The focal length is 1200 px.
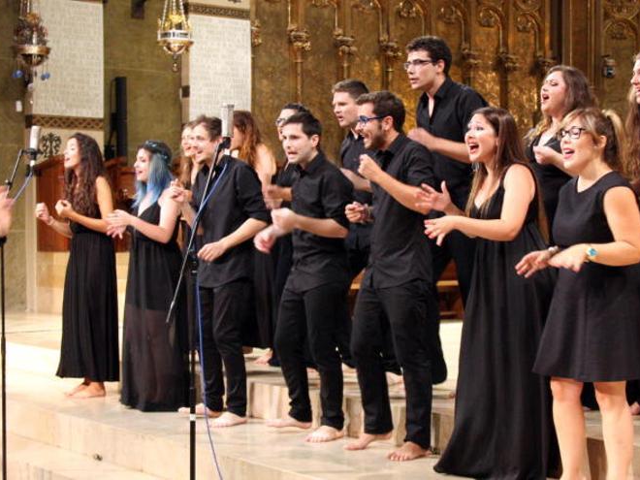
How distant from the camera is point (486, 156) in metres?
4.54

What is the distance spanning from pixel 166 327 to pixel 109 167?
4586 millimetres

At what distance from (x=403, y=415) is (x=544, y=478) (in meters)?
1.06

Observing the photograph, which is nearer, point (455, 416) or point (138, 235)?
point (455, 416)

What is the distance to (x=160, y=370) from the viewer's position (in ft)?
21.4

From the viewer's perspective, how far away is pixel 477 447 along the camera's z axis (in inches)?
179

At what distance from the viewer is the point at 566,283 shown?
4059mm

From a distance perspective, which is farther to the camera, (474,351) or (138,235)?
(138,235)

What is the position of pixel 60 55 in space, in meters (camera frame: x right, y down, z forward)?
(-2.41, -1.71, 11.16)

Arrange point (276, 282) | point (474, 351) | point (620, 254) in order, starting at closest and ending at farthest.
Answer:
point (620, 254)
point (474, 351)
point (276, 282)

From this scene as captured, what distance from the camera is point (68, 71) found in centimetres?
1121

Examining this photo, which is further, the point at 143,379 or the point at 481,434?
the point at 143,379

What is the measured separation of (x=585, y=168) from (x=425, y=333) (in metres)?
1.28

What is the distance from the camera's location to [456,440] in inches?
181

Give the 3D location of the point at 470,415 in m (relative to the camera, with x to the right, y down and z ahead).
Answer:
(0.57, 0.67, 4.56)

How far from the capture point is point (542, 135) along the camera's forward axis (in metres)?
4.88

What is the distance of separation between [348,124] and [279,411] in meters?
1.53

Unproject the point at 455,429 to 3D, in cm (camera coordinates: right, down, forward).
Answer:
(52, 73, 461)

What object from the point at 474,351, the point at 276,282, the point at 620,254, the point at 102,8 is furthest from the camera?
the point at 102,8

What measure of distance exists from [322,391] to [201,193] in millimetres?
1314

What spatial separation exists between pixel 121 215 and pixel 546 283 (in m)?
2.48

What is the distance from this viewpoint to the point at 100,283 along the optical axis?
692 cm

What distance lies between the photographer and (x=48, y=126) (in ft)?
36.2
